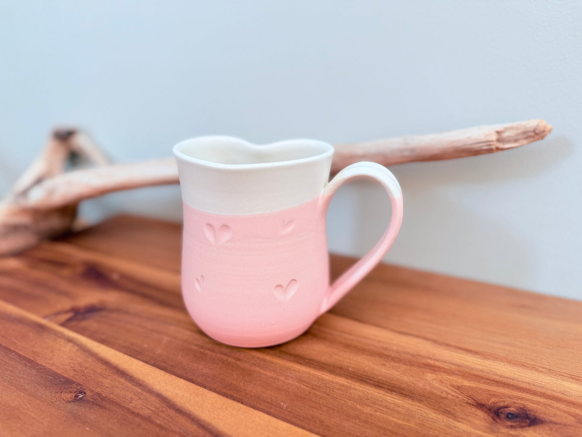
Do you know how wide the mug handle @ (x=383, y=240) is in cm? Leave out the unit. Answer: 4.3
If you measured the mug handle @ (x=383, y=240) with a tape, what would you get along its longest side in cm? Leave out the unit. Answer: 8.9
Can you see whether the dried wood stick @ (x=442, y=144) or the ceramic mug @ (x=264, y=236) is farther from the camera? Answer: dried wood stick
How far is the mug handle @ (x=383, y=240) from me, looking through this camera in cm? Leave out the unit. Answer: 34.1
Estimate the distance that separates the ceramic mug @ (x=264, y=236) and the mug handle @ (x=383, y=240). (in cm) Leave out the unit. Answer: 6.9
